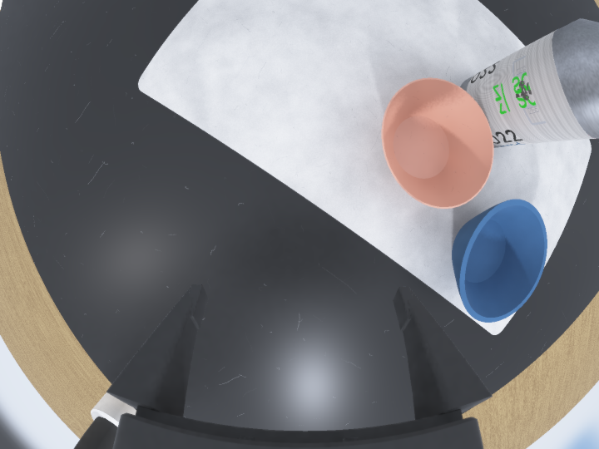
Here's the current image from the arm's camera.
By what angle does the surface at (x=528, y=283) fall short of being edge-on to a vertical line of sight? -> Approximately 20 deg.
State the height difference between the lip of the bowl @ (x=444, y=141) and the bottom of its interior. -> Approximately 3.5 centimeters.
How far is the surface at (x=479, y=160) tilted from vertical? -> Approximately 26 deg.
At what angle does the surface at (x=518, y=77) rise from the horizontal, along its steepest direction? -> Approximately 90 deg.
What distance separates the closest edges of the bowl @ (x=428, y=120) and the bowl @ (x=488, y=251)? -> Approximately 1.5 centimeters.
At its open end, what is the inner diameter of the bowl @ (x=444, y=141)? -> Approximately 8.5 centimeters.
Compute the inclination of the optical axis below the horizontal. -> Approximately 80 deg.
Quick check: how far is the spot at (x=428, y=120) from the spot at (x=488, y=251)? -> Approximately 12.5 centimeters.
